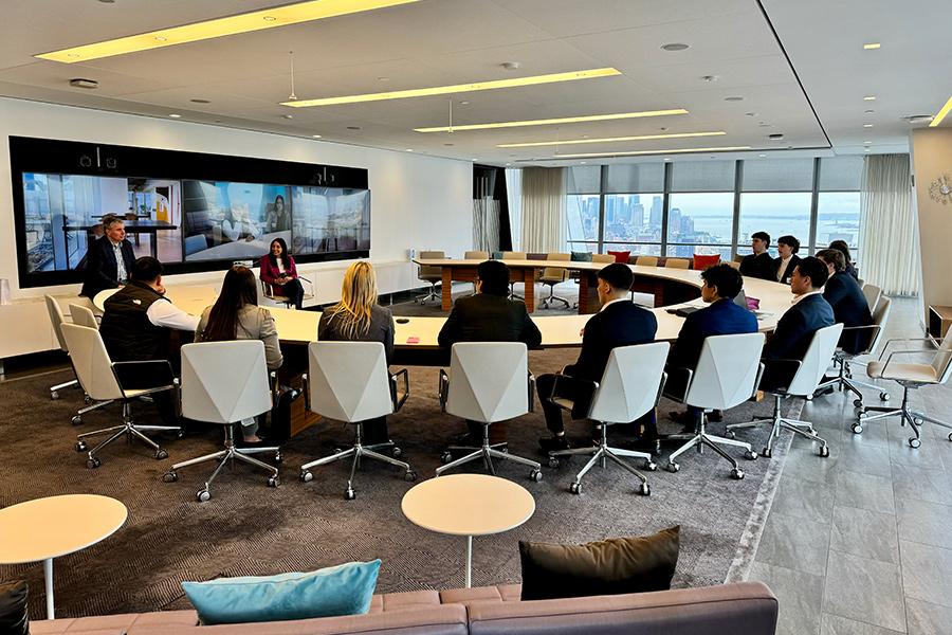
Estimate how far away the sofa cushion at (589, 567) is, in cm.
164.6
